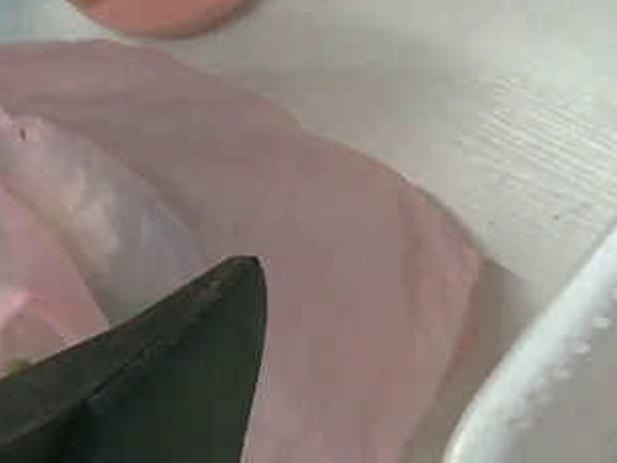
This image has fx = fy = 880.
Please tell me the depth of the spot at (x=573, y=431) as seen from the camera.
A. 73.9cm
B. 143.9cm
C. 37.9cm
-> C
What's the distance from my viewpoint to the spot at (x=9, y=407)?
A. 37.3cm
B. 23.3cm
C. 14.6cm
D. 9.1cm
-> D
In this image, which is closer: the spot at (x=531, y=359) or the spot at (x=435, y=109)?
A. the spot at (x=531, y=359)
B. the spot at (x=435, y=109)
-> A
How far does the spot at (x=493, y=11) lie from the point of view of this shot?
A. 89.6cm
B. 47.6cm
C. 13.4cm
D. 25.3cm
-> B
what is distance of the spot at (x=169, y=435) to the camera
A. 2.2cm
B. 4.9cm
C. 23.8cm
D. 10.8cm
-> D
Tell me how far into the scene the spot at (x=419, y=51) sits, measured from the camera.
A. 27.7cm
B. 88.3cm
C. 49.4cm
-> C
